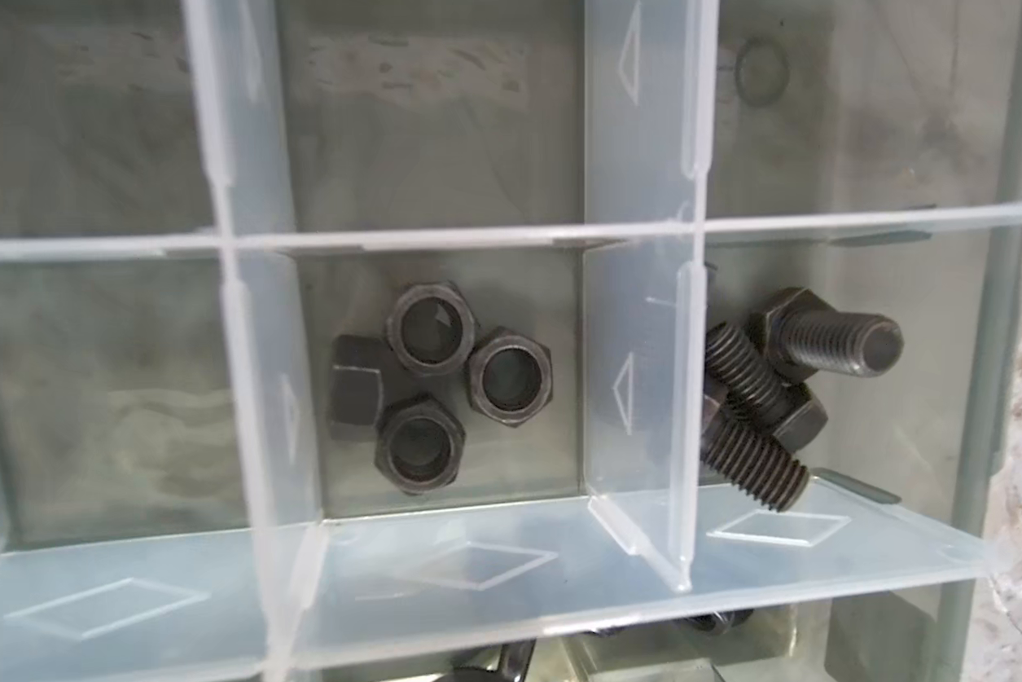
Seen from the camera, in which direction would pushing the black nut @ (506, 371) sideways first bring it nearer to the dark fastener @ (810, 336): right or left?
[A] right
[B] left
=> A
If the photo were rotated a quarter turn clockwise, would the dark fastener end up nearer the bottom or top?
[A] top
[B] bottom
=> B
